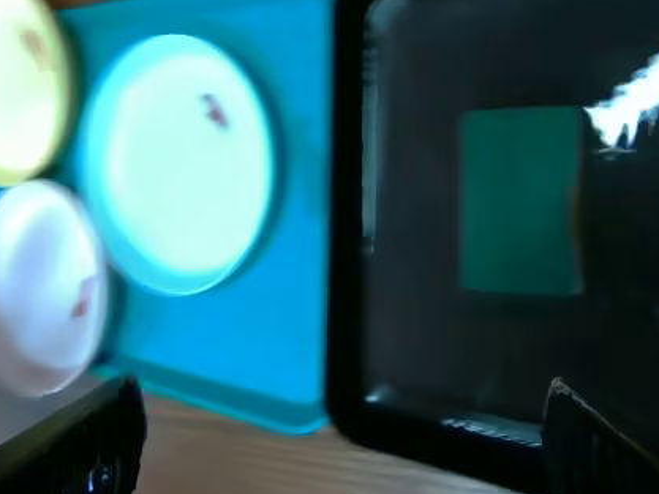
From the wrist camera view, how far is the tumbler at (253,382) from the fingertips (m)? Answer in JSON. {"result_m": null}
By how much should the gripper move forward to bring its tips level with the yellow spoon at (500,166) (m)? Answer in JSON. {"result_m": null}
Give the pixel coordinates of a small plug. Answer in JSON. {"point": null}
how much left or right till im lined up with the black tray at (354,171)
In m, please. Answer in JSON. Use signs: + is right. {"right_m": 0.006}
